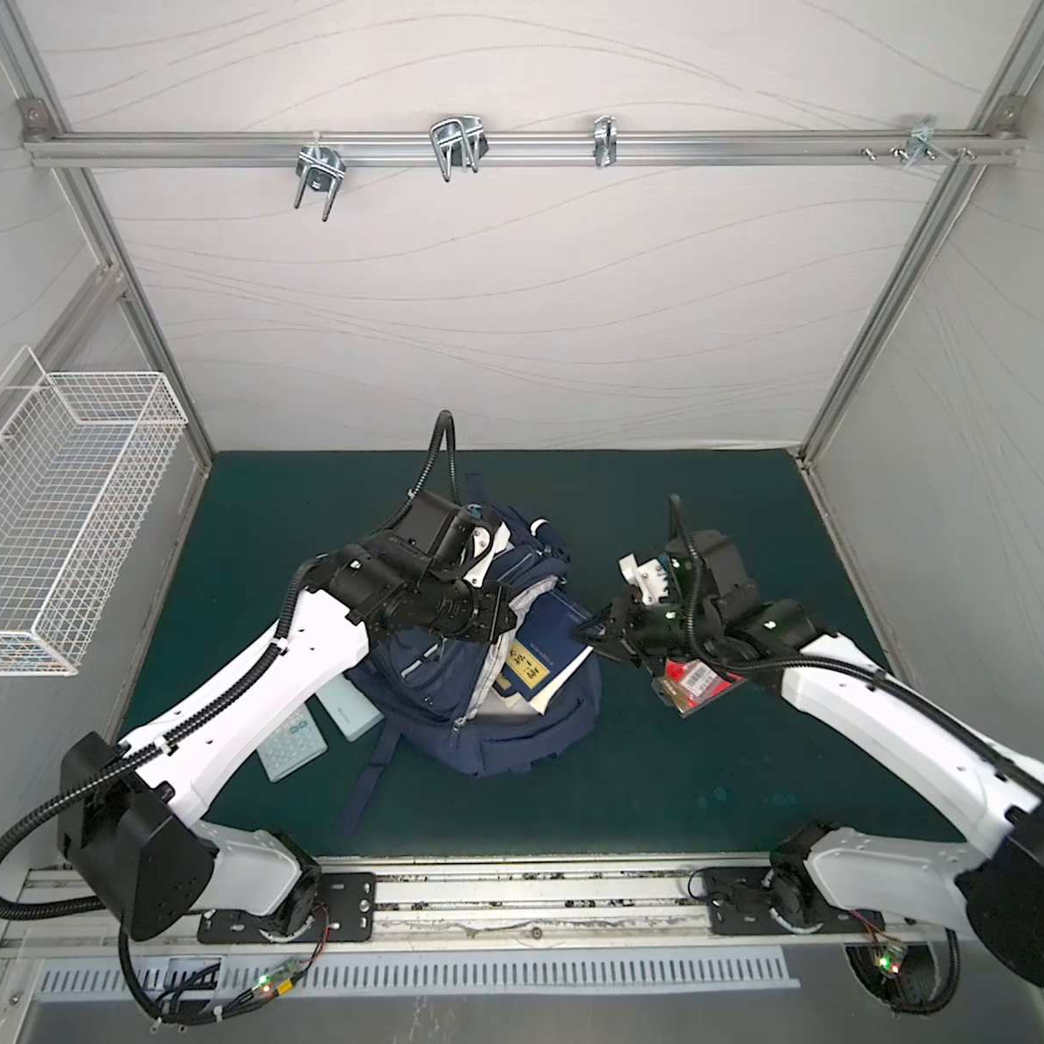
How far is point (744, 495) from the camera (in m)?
1.20
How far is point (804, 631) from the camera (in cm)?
58.0
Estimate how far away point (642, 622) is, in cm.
69.9
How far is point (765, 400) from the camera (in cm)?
118.5
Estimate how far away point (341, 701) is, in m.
0.89
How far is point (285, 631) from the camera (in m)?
0.48
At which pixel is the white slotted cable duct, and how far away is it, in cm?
(560, 967), 72.0 cm
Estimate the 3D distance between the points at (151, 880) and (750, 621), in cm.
51.8
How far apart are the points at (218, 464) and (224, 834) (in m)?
0.85
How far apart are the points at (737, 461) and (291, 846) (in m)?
1.02
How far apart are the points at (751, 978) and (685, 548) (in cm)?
51.0
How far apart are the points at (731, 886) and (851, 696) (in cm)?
38.8
